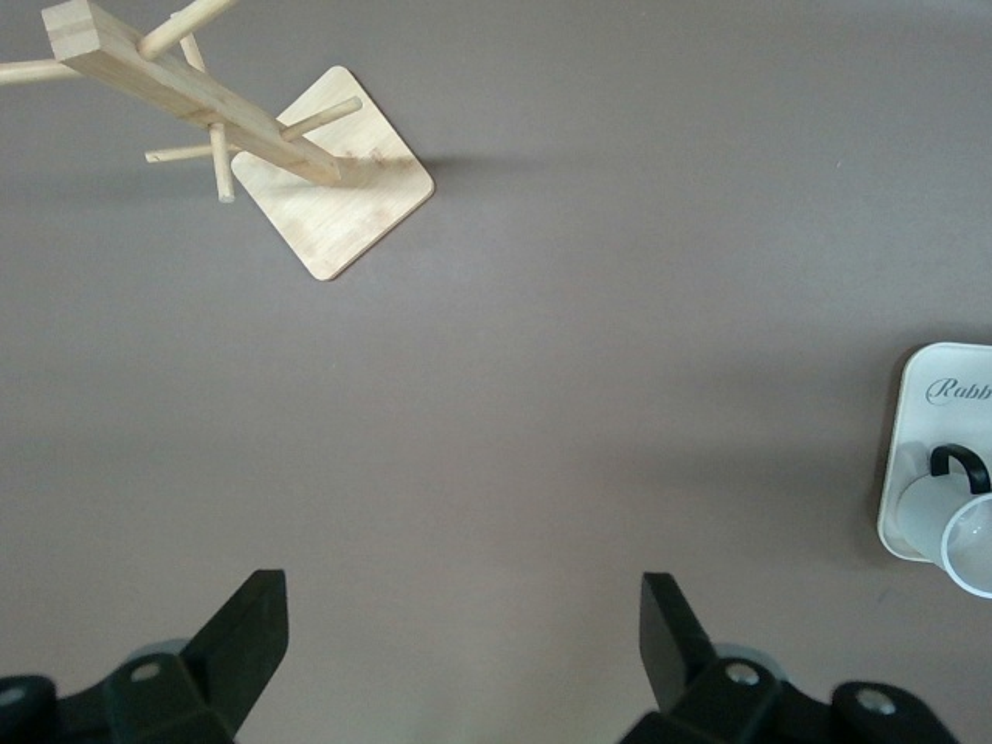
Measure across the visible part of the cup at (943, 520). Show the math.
Real size: about 11.4 cm
Edge pixels: (943, 447), (943, 568)
Apparent size = 568 - 447 = 121 px
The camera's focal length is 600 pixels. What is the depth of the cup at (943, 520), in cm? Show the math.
Distance = focal length * real size / apparent size = 600 * 11.4 / 121 = 56.5 cm
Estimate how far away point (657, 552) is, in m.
0.64
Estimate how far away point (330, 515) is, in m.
0.67
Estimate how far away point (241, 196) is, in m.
0.64
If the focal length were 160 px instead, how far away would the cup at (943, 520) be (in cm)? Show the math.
Distance = focal length * real size / apparent size = 160 * 11.4 / 121 = 15.1 cm
